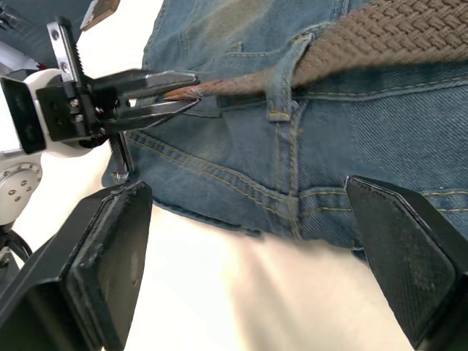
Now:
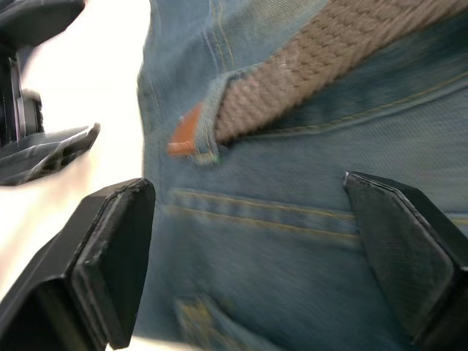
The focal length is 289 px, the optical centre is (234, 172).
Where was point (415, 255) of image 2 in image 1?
on the gripper
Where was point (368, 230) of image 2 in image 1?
on the gripper
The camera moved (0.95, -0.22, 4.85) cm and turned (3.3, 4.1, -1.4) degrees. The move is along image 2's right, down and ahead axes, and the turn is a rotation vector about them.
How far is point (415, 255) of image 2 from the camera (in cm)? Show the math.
In image 1: it moves with the camera, so can't triangulate
Depth ≈ 6.5 cm
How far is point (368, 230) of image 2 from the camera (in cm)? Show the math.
In image 1: it moves with the camera, so can't triangulate
Depth ≈ 8.4 cm
